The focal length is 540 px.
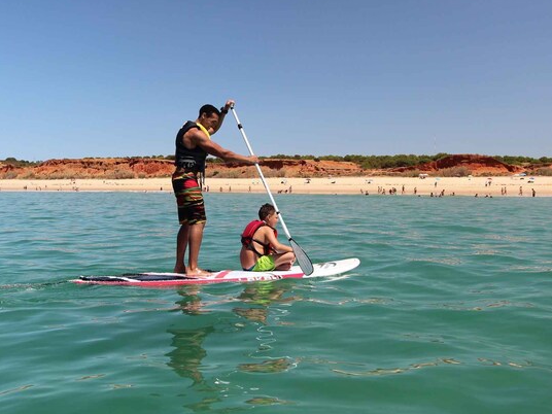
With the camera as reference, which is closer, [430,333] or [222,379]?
[222,379]

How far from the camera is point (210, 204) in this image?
27.8 m

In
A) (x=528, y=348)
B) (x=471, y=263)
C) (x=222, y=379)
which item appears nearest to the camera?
(x=222, y=379)

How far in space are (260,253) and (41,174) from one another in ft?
208

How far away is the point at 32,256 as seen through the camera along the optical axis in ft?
35.8

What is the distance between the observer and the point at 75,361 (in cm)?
474

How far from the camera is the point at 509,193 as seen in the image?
102 ft

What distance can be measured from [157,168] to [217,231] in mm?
52813

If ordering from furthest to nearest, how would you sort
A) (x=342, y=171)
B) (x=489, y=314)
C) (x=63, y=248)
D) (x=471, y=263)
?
(x=342, y=171)
(x=63, y=248)
(x=471, y=263)
(x=489, y=314)

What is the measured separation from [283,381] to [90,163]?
70.4 metres

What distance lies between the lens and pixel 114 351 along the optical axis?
5047 millimetres

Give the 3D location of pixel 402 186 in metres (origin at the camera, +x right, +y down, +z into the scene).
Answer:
(8.11, -1.34, 36.22)

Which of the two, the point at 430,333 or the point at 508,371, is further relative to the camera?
the point at 430,333

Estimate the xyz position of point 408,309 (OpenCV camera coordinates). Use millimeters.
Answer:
(1588, 1238, 6867)

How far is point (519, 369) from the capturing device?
4.76m

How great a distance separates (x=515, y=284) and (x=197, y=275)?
4700 mm

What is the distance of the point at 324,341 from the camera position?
548 centimetres

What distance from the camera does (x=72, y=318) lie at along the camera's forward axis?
6.24m

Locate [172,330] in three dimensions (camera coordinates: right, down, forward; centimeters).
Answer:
(-112, 132, 581)

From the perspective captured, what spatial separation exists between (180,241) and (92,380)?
4.38m

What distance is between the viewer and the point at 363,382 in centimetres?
436

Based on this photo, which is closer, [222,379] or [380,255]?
[222,379]

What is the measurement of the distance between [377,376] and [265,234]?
4.97 m
